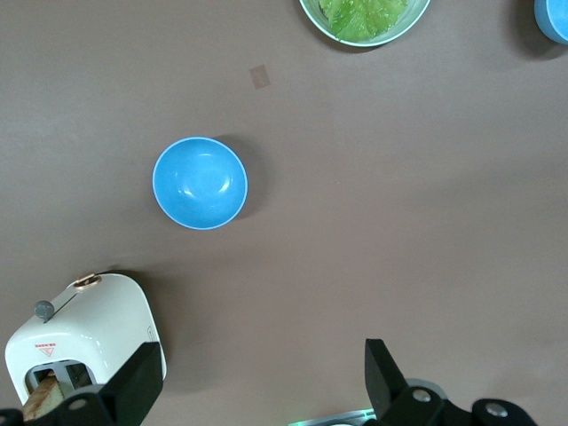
Edge to edge, how wide is the blue bowl @ (200, 182)? Answer: about 13.3 cm
